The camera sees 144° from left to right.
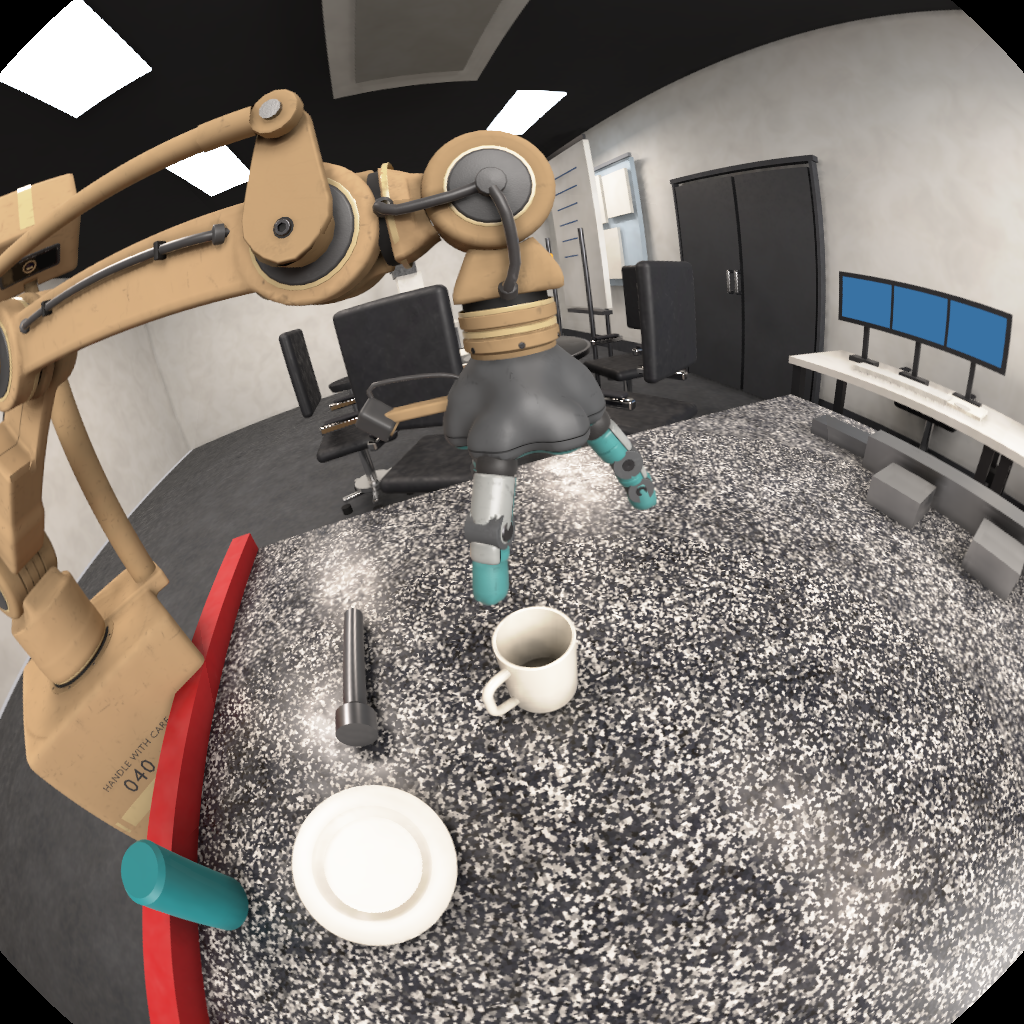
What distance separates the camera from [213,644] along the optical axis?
20.24 inches

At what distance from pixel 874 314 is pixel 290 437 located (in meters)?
5.801

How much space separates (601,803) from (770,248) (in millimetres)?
3897

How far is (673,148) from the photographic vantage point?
2.843 meters

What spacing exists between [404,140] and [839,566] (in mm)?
5860

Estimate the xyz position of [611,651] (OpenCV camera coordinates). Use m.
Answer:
(0.123, 0.173, 0.473)

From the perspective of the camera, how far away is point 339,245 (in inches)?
6.40

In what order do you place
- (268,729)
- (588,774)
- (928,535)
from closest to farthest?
(588,774) → (268,729) → (928,535)

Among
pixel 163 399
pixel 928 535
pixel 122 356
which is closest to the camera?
pixel 928 535

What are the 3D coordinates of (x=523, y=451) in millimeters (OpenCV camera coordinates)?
(7, -35, 231)

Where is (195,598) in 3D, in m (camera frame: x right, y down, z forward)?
(-2.022, 0.553, 2.009)

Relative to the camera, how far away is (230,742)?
398mm

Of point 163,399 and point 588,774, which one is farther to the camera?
point 163,399

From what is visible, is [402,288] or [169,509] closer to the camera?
[169,509]

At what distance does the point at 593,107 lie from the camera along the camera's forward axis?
3050 millimetres

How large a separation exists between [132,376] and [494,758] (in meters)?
7.351

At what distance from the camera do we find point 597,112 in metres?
3.198

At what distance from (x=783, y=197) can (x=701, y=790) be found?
3840mm

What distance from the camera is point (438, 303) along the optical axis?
3.961 ft

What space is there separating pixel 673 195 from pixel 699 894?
4.919 metres

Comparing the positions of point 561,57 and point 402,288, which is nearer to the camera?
point 561,57

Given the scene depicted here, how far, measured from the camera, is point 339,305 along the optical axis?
568.0 cm

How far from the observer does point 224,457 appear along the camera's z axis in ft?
15.214
